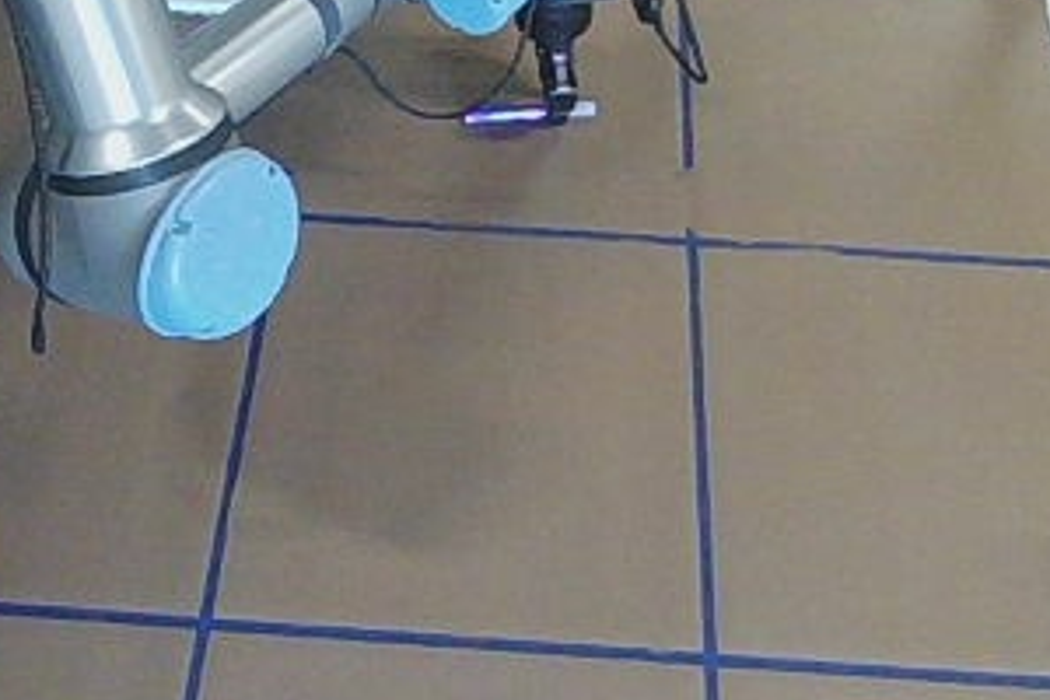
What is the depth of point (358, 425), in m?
1.123
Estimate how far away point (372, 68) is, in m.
1.355
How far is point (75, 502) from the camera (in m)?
1.083
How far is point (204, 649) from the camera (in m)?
1.012
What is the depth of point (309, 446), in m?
1.114
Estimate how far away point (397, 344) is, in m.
1.167
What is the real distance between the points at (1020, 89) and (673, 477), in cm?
60.1
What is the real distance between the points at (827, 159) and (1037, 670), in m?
0.520
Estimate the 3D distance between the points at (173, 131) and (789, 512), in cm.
62.6
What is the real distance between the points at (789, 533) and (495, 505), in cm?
24.3
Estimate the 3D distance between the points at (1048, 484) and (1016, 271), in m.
0.223
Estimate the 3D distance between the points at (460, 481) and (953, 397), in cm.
44.5
